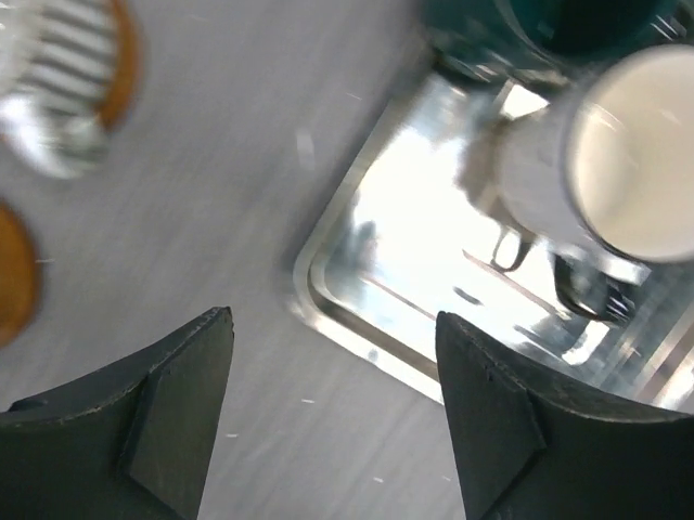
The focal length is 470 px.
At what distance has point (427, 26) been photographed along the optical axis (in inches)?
10.29

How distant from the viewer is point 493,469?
0.304ft

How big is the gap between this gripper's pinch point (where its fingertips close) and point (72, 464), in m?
0.095

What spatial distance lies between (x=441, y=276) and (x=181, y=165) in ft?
0.567

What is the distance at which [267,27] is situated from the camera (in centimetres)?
27.1

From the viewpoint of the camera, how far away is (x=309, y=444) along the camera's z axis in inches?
12.11

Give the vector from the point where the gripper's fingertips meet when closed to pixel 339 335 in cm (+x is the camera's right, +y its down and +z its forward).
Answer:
(0.0, 2.8, 14.1)

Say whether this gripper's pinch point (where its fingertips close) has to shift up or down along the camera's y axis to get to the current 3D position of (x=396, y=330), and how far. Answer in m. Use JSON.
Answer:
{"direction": "down", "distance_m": 0.026}

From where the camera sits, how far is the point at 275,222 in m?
0.286

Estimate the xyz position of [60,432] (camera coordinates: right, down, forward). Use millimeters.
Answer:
(-36, 22, 58)

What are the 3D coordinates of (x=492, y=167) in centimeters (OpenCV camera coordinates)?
(8.8, -5.6, 28.5)

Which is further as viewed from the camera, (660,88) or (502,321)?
(502,321)

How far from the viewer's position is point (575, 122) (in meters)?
0.189

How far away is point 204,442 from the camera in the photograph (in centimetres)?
11.8

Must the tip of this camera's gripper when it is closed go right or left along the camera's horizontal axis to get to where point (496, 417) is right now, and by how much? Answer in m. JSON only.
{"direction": "right", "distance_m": 0.034}

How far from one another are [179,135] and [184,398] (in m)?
0.213

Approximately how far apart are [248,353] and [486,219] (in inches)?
6.73

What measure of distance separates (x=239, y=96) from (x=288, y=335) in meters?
0.148

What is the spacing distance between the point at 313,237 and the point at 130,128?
127 mm

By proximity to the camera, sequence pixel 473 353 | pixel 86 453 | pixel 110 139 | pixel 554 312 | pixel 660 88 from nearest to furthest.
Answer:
pixel 86 453 → pixel 473 353 → pixel 660 88 → pixel 110 139 → pixel 554 312

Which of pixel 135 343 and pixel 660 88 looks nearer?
pixel 660 88

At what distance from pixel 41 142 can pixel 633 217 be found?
25.6 cm

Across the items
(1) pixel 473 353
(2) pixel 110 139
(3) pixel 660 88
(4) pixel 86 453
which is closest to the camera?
(4) pixel 86 453

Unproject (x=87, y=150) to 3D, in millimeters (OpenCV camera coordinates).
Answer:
(-139, -59, 247)

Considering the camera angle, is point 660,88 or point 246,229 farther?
point 246,229

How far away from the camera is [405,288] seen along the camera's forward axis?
0.963 feet

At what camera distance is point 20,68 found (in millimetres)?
194
